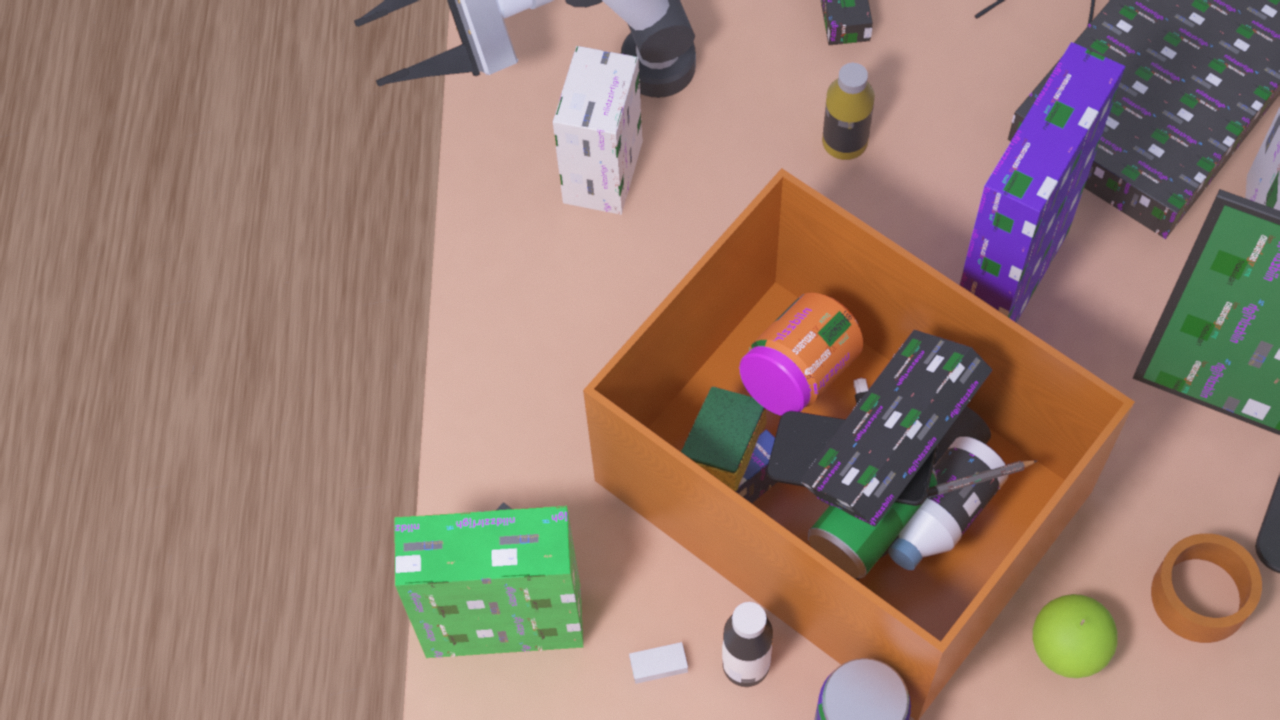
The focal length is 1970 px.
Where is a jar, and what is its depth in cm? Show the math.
Position in the image: (801, 353)
Edges: (756, 400), (846, 309)
Size in the image = sqrt((846 - 756)**2 + (400 - 309)**2) = 128 px
True size ~ 12.3 cm
Depth = focal length * true size / size in the image = 1970 * 12.3 / 128 = 189.3 cm
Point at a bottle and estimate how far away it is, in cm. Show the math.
Position in the image: (747, 645)
Edges: (723, 643), (771, 645)
Size in the image = sqrt((771 - 723)**2 + (645 - 643)**2) = 48 px
True size ~ 4.4 cm
Depth = focal length * true size / size in the image = 1970 * 4.4 / 48 = 180.6 cm
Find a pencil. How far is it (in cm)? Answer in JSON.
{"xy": [978, 478], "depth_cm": 185.1}
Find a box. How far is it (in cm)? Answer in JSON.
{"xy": [598, 129], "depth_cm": 199.1}
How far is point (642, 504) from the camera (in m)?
1.952
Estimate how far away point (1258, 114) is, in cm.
212.5
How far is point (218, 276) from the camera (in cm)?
298.5
